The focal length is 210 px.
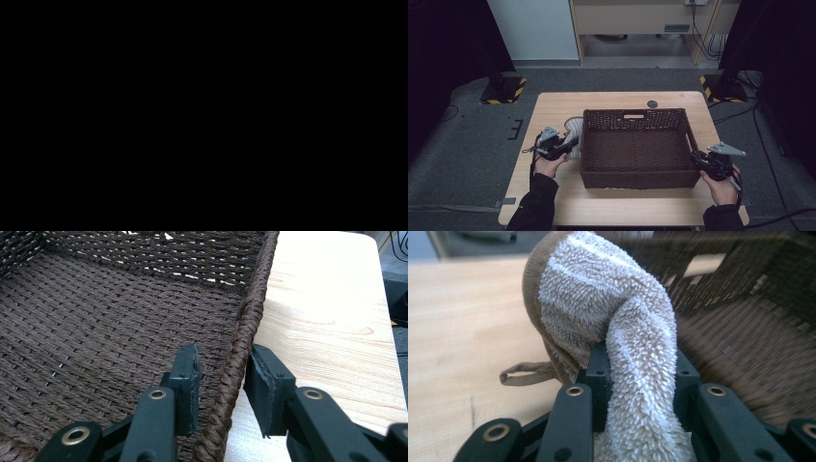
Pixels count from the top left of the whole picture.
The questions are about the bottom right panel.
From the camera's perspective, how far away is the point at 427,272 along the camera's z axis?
298mm

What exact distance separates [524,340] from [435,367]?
86mm

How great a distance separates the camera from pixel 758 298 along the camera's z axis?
0.396m

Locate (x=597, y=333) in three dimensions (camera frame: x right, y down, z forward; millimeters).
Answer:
(-7, -6, 97)

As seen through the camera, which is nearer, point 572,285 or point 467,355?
point 572,285

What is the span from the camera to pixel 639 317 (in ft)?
0.281

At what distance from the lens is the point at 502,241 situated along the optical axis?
1.647m

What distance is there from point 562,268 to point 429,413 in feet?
0.584

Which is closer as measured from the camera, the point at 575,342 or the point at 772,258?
the point at 575,342

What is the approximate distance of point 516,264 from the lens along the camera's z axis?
35.8cm

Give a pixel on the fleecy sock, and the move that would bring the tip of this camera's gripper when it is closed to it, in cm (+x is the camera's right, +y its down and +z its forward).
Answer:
[610,318], offset (-1.0, -2.0, -2.1)

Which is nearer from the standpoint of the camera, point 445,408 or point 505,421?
point 505,421

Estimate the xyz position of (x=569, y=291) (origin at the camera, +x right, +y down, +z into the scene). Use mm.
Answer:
(-19, -25, 93)

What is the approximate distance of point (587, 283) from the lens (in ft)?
0.298

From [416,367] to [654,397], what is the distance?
9.38 inches

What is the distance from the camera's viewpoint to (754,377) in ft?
0.867

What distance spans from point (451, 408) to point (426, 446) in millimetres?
31

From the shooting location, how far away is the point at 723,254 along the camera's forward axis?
284mm
